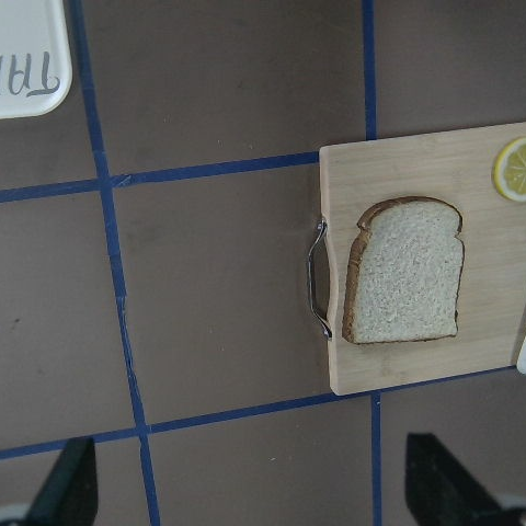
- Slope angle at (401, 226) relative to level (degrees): 1
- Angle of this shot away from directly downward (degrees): 20
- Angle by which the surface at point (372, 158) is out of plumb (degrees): 88
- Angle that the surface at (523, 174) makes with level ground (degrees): 1
